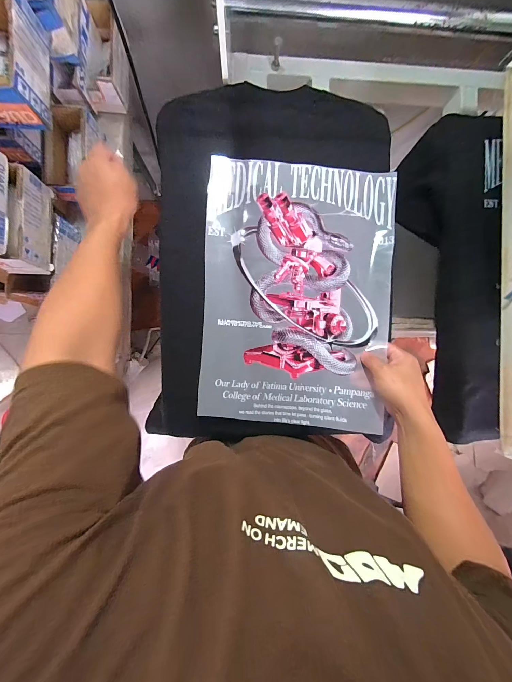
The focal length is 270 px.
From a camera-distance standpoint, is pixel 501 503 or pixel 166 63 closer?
pixel 166 63

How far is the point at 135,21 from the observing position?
58.6cm

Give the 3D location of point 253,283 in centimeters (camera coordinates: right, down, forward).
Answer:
(-0.3, -10.0, 47.1)

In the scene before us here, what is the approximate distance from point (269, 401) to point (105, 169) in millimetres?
433

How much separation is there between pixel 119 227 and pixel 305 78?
55.9cm

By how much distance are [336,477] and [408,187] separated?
55.8 centimetres

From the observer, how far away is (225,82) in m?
0.482

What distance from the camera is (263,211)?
0.471m

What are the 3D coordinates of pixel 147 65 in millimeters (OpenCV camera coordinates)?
(-255, -653, 642)

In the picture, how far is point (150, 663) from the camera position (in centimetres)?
13.4

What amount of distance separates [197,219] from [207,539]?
0.444m

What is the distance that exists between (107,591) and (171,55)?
963 mm

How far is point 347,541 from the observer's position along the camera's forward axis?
0.759 ft

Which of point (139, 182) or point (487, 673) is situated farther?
point (139, 182)

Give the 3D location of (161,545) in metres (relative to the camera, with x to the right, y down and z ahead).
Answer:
(-0.062, 0.134, 0.179)

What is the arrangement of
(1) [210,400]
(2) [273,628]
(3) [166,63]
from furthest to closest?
(3) [166,63]
(1) [210,400]
(2) [273,628]

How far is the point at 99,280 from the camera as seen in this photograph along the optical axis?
1.091 feet

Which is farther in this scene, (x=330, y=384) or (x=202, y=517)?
(x=330, y=384)

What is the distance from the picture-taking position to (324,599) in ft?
0.579

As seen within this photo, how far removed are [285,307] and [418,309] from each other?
319mm

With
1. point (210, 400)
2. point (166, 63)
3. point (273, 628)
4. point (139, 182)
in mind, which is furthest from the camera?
point (139, 182)

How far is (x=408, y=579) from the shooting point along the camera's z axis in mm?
208

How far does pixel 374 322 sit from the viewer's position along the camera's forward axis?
45.9 centimetres
